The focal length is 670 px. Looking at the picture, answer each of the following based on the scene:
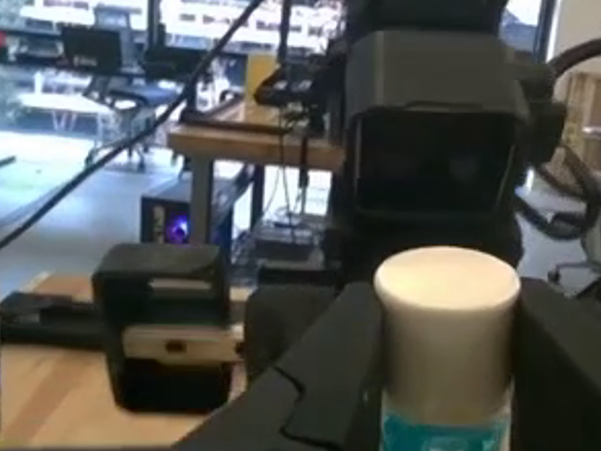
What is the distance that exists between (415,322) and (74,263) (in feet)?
10.514

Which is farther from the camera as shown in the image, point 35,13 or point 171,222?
point 35,13

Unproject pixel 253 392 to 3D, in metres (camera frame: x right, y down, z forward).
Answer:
(-0.004, 0.017, 0.069)

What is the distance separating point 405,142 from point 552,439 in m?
0.108

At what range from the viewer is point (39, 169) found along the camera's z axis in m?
4.581

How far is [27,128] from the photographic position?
14.939 ft

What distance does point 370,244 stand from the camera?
196mm

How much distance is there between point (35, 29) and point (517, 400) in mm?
4826

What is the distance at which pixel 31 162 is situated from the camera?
184.17 inches

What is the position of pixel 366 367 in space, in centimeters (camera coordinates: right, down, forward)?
(0.8, 1.6, 7.5)

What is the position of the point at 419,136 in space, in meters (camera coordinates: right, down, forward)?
(0.032, -0.024, 0.174)

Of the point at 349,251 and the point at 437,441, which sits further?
the point at 349,251

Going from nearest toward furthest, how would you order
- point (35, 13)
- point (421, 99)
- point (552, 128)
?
point (421, 99), point (552, 128), point (35, 13)

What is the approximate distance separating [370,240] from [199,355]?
60mm

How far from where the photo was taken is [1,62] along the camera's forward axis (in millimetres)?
4128

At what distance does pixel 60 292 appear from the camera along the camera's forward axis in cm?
76.4

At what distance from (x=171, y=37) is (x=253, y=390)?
457.3 centimetres

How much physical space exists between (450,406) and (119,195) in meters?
4.147

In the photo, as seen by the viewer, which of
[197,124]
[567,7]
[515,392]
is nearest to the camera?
[515,392]

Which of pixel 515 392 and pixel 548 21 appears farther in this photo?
pixel 548 21

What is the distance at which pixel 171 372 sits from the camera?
208mm

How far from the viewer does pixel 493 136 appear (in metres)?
0.173

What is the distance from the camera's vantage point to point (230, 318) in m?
0.202
